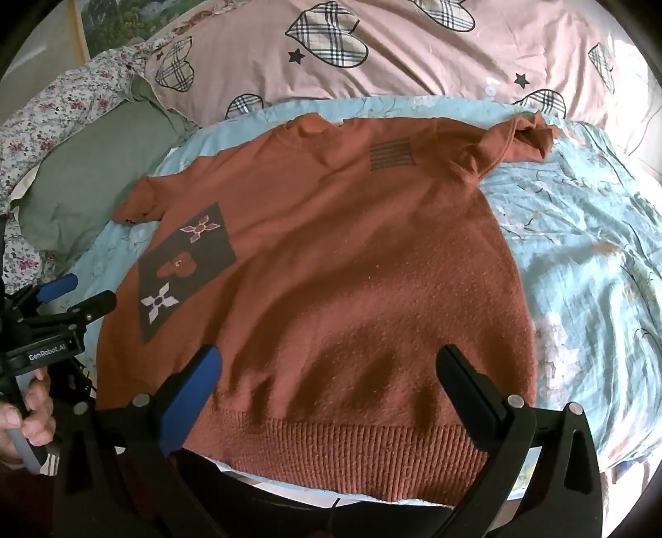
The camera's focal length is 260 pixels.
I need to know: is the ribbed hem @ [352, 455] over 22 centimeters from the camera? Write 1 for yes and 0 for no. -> 0
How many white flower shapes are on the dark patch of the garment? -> There are two white flower shapes on the dark patch.
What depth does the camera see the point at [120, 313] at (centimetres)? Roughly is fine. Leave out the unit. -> 18
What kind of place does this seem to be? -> It looks like a bed with patterned bedding and pillows.
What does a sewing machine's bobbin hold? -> The lower thread
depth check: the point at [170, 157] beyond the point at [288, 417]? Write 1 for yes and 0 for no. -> 1
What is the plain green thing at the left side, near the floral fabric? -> It is a green pillow.
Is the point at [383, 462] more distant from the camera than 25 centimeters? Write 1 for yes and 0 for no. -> 0
